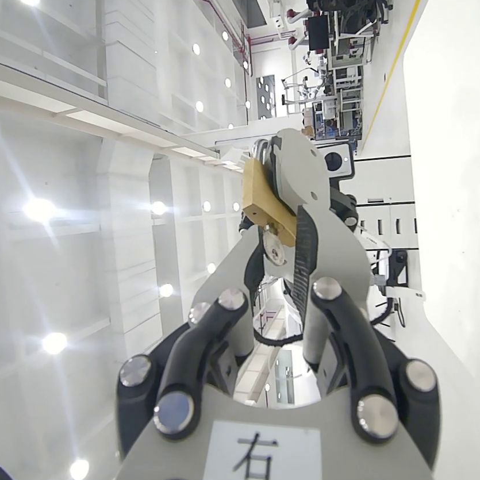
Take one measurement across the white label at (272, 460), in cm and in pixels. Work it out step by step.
Physical size ≈ 2.6 cm
Edge pixels: (208, 454), (320, 465)
Size in pixels = √((320 − 208)² + (465 − 454)²) = 113 px
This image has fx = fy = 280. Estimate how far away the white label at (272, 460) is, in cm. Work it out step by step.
Distance from the camera = focal length × physical size ÷ size in pixels = 280 × 2.6 ÷ 113 = 6.4 cm
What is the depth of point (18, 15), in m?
2.88
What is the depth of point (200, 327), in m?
0.09
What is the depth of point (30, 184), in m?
3.03
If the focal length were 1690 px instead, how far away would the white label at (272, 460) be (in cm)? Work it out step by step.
Distance from the camera = focal length × physical size ÷ size in pixels = 1690 × 2.6 ÷ 113 = 38.9 cm
